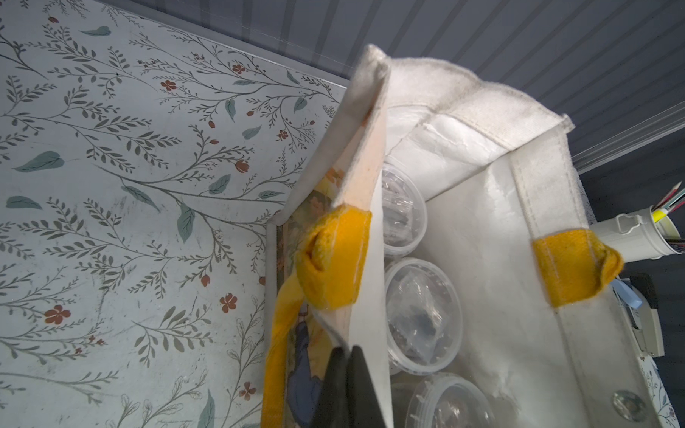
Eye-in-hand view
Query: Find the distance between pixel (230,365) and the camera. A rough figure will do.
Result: It's about 245 mm away.
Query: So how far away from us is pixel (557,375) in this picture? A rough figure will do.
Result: The depth is 157 mm.
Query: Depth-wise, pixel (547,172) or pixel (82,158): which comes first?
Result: Pixel (547,172) sits closer.
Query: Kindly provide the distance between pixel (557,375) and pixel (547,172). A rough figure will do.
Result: approx 120 mm
